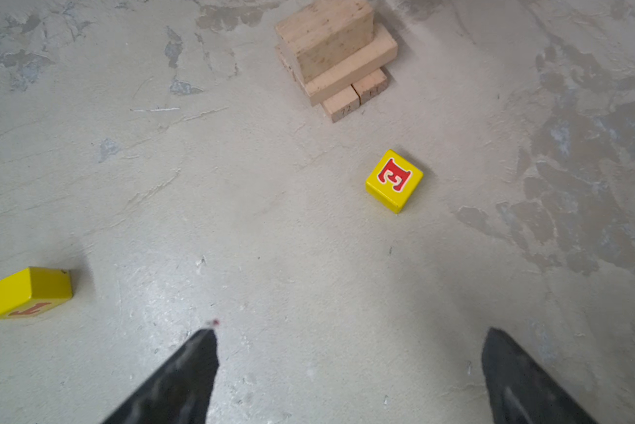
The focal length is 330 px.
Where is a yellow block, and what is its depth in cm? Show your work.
Position in the image: (30, 291)
Endpoints: (22, 270), (29, 316)
Size in pixels = sqrt((29 - 22)^2 + (316 - 270)^2) = 47 px
Physical size ≈ 2.9 cm
Depth = focal length * physical size / size in pixels = 330 * 2.9 / 47 = 20.4 cm
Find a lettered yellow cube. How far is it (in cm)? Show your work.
Position in the image: (393, 180)
Endpoints: (379, 201), (407, 161)
Size in pixels = sqrt((407 - 379)^2 + (201 - 161)^2) = 49 px
Physical size ≈ 3.1 cm
Depth = focal length * physical size / size in pixels = 330 * 3.1 / 49 = 20.9 cm
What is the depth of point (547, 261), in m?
0.218
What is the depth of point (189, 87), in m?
0.271
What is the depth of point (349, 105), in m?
0.246
